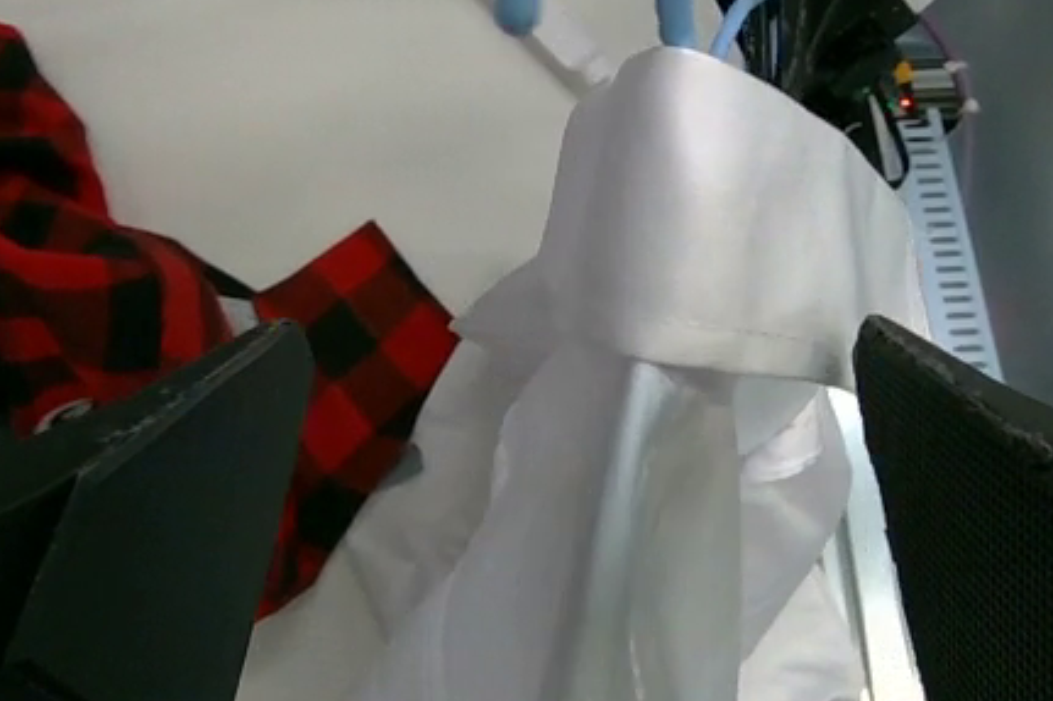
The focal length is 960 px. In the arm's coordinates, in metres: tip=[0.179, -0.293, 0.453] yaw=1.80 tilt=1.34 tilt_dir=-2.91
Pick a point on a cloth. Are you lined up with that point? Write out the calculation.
Cloth: at (54, 274)
Where the gripper would land if lowered straight down: (570, 344)
Error right in the picture ~ -0.164 m
Error up in the picture ~ 0.066 m
Picture right, in the arm's axes = (cos(yaw), sin(yaw)) = (cos(1.80), sin(1.80)) = (-0.227, 0.974)
Picture up, in the arm's axes = (-sin(yaw), cos(yaw)) = (-0.974, -0.227)
Move = error right * picture right + error up * picture up = -0.164 * (-0.227, 0.974) + 0.066 * (-0.974, -0.227) = (-0.027, -0.175) m
New position = tip + move = (0.179, -0.293) + (-0.027, -0.175) = (0.152, -0.468) m
Length of the move = sqrt((-0.027)**2 + (-0.175)**2) = 0.177 m
Lined up (within 0.02 m)? 0.177 >= 0.02, so no
